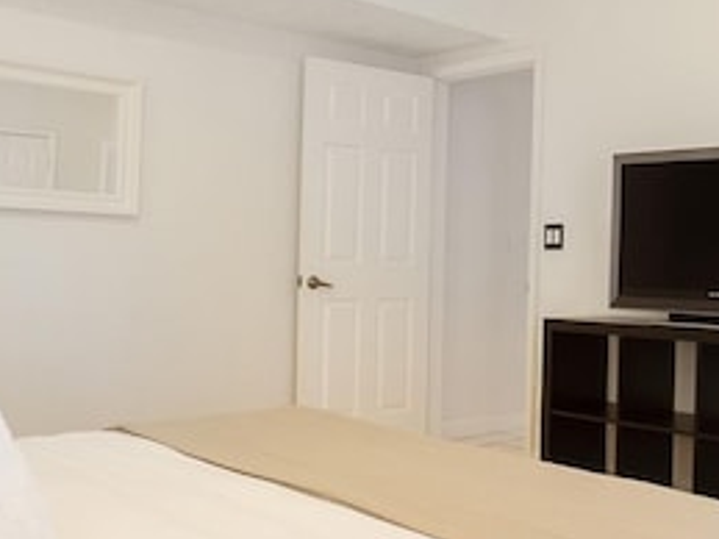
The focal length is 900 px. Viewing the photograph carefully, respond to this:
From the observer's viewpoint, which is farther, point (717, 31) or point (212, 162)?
point (212, 162)

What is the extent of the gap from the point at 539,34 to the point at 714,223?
4.99ft

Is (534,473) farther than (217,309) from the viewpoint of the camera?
No

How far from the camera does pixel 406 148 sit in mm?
4850

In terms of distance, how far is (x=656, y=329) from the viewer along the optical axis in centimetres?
344

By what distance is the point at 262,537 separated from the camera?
1469 mm

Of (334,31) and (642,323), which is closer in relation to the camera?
(642,323)

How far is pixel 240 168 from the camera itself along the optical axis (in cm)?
446

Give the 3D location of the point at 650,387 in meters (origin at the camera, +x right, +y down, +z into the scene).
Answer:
(1.29, 0.52, 3.83)

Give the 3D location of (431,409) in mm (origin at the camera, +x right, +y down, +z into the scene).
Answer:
(417, 788, 5036)

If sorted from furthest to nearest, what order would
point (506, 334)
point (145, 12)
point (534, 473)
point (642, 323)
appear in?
point (506, 334), point (145, 12), point (642, 323), point (534, 473)

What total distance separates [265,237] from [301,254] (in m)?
0.19

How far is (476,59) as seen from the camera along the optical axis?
15.7ft

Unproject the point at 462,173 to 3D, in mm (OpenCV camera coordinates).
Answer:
(636, -575, 5460)

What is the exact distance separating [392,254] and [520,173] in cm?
139

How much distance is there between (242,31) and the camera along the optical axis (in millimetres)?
4462

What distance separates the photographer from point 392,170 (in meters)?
4.81

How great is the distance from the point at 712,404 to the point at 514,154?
2.57 meters

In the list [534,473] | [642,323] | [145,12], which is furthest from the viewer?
[145,12]

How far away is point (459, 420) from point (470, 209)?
4.20 ft

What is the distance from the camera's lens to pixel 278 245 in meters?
4.58

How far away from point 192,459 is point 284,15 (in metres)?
2.74

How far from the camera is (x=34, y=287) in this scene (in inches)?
155
